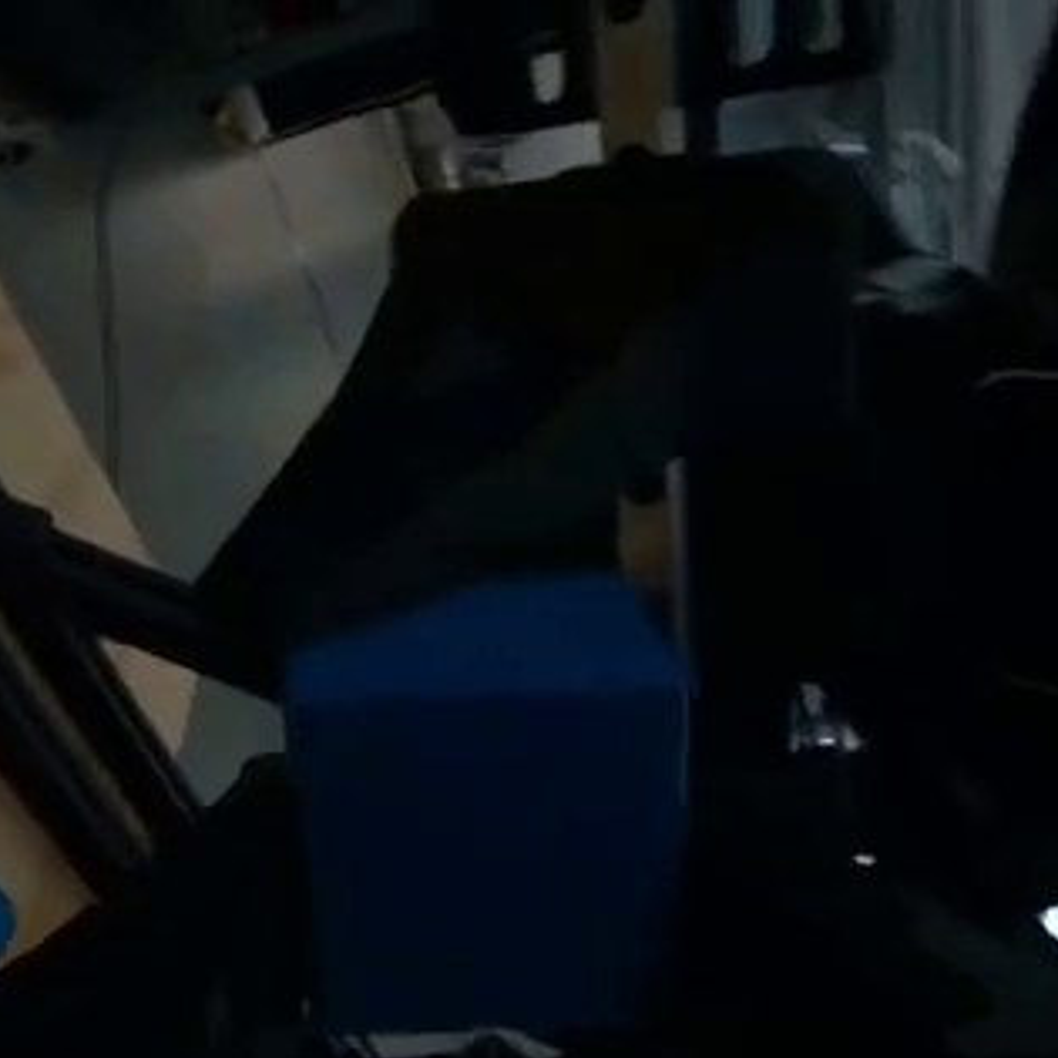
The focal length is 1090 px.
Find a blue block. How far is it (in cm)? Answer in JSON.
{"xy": [481, 717], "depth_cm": 8.3}
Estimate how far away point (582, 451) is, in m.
0.114
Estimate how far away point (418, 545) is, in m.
0.102
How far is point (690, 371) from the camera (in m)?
0.123
